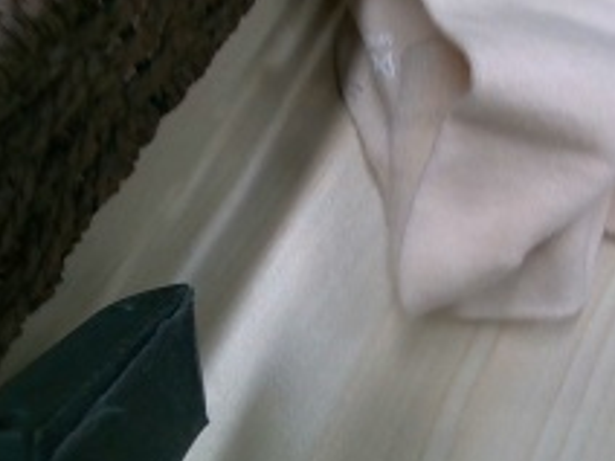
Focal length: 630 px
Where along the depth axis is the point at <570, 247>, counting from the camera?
Approximately 13.7 centimetres.
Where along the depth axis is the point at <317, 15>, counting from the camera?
Approximately 17.0 centimetres.
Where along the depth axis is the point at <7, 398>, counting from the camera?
Approximately 6.8 centimetres.
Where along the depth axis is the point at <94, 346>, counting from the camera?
Approximately 7.8 centimetres.
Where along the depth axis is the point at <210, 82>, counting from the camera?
Approximately 16.3 centimetres.
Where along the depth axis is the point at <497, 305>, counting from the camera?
Approximately 14.1 centimetres.
